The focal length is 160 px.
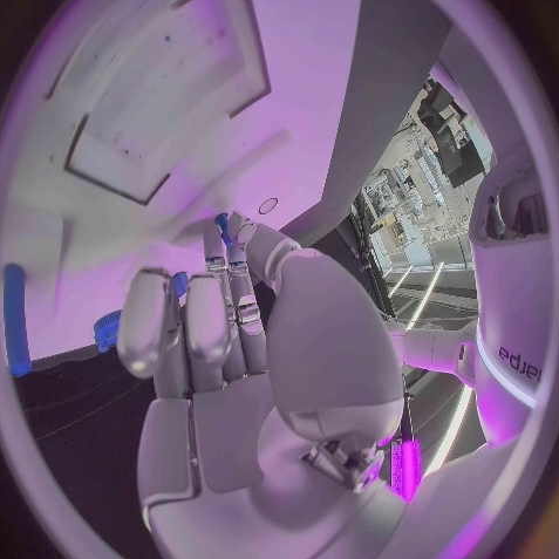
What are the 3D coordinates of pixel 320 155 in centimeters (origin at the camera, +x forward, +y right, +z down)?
(13.5, 4.1, -9.8)

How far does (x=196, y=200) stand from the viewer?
92 mm

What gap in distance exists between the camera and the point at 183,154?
0.05 meters

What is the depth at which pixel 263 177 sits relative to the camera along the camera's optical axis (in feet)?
0.38

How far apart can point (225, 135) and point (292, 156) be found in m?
0.07

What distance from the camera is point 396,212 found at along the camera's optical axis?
2.58 m

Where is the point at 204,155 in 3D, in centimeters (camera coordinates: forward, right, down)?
(6.8, -3.9, -5.3)

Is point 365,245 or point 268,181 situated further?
point 365,245

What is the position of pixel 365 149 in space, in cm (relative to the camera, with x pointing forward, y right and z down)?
(17.4, 12.0, -14.5)

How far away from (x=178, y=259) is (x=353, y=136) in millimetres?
210

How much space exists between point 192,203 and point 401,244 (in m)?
3.78

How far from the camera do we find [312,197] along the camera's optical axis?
21.8cm

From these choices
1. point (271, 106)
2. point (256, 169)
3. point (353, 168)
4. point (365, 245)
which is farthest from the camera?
point (365, 245)

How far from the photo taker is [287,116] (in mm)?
78

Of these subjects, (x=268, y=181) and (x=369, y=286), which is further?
(x=369, y=286)

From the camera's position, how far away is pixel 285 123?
82mm

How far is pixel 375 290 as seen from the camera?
624mm

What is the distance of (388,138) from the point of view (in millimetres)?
175

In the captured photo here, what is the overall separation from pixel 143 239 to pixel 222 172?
6.8 cm

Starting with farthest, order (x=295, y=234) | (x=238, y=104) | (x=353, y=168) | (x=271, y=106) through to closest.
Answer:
(x=295, y=234)
(x=353, y=168)
(x=271, y=106)
(x=238, y=104)

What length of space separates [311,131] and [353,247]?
0.63 m

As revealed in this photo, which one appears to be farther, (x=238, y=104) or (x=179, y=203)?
(x=179, y=203)
